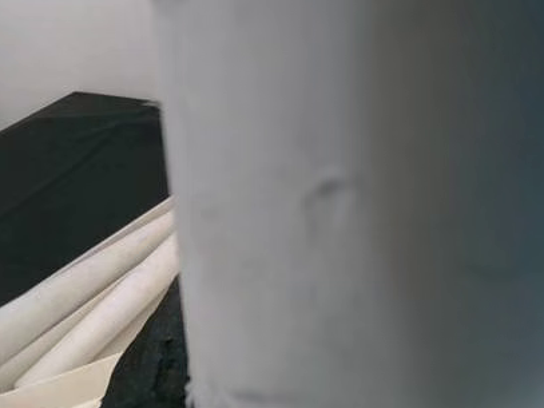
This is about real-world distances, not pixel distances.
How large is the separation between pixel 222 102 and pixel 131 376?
0.04m

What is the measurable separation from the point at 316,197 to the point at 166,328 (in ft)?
0.11

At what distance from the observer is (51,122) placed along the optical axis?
83.7 centimetres

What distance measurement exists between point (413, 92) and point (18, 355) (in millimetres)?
433

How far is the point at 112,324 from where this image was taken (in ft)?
1.46

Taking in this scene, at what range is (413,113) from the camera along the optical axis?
4.8 centimetres

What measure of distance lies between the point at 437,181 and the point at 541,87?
0.040 ft

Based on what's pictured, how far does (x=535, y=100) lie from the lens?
0.05 m

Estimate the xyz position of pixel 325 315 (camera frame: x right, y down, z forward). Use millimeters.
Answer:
(6, 12, 58)

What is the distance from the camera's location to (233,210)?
0.06 metres

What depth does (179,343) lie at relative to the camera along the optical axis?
0.247 feet

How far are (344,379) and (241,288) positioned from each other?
1.5 centimetres

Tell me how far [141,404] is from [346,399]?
2.6cm

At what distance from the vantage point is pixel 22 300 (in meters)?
0.44

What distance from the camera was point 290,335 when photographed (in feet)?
0.20

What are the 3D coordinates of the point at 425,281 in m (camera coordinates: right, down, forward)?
(0.015, 0.008, 0.054)

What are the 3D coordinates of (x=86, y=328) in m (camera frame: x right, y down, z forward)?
(-0.145, 0.098, 0.434)

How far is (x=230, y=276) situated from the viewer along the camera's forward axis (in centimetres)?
6.1

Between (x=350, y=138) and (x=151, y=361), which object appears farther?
(x=151, y=361)
